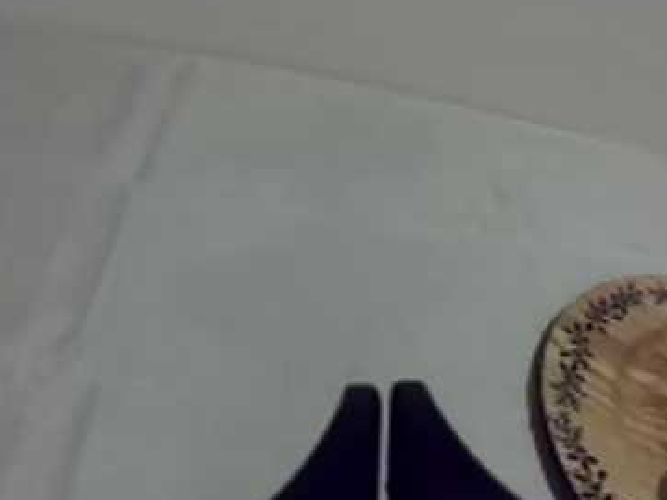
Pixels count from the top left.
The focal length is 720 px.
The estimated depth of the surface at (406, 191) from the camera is 54.0 centimeters.
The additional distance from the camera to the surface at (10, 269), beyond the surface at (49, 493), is 10.1 centimeters.
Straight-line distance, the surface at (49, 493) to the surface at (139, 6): 48.7 centimeters.
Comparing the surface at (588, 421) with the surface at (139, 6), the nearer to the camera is the surface at (588, 421).
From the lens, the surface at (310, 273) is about 44.1 centimeters away.
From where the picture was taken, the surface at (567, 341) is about 42.2 centimeters away.
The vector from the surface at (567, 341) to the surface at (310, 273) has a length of 16.4 centimeters.
